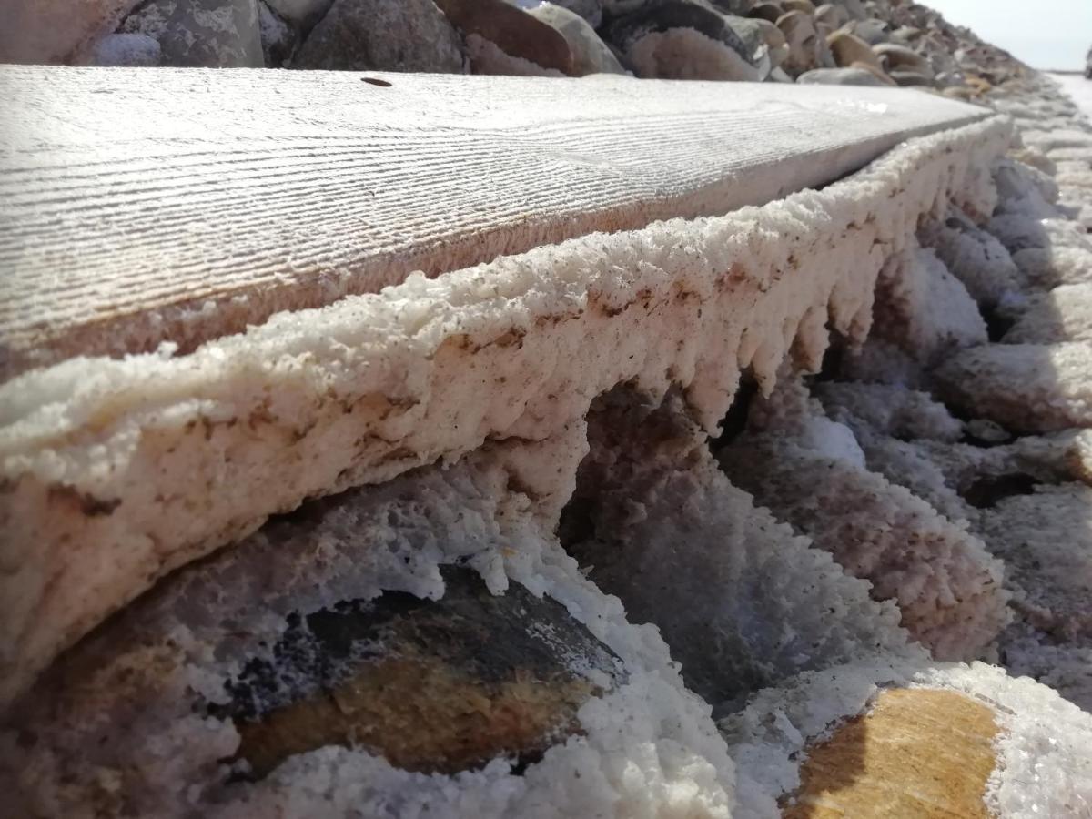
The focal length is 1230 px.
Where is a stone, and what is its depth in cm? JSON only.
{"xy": [840, 76], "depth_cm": 165.5}
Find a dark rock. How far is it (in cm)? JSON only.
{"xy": [421, 678], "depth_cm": 35.0}
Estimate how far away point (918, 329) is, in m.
0.781
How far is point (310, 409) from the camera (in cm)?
33.9
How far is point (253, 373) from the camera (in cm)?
32.9
